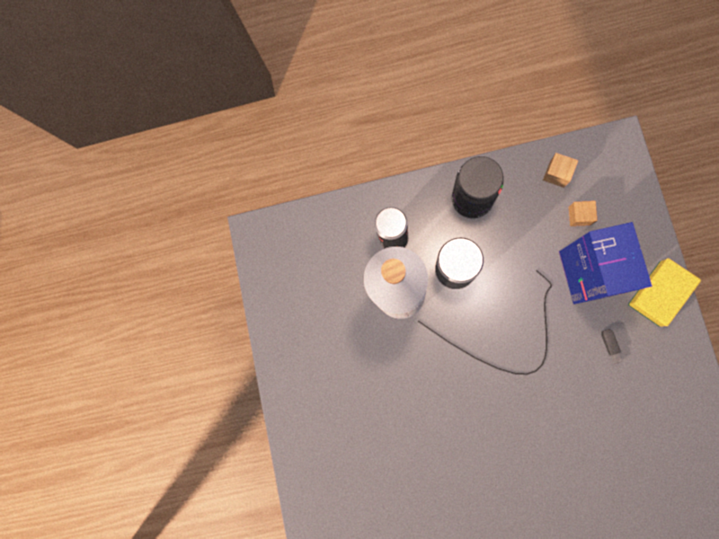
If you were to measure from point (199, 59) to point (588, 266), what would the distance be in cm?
139.9

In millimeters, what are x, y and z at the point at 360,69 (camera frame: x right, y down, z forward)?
(5, -760, 1969)

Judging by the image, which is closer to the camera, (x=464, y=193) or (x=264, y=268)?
(x=464, y=193)

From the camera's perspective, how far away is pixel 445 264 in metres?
0.825

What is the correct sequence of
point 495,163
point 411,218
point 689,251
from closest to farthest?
point 495,163 → point 411,218 → point 689,251

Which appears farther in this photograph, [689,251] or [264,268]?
[689,251]

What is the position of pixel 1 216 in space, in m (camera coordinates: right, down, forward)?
(-1.415, -0.208, 2.047)

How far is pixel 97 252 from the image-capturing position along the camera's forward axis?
6.499 feet

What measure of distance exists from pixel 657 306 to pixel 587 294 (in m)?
0.139

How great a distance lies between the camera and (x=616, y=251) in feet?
2.438

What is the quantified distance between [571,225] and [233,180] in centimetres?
137.6

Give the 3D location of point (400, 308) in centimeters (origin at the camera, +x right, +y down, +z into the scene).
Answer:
(5.5, 5.3, 69.7)

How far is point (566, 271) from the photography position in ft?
2.941

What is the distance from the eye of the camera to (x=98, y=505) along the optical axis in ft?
6.053

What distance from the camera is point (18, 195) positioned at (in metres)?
2.052

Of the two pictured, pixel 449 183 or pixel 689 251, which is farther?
pixel 689 251

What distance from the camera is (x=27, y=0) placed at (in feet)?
4.216

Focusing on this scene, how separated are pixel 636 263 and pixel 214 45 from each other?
1396mm

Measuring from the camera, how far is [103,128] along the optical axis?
6.379 feet

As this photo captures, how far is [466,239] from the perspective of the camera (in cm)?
82.9

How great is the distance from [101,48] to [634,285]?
1534 mm

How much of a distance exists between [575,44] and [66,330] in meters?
2.164

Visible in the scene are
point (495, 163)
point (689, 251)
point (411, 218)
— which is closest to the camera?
point (495, 163)
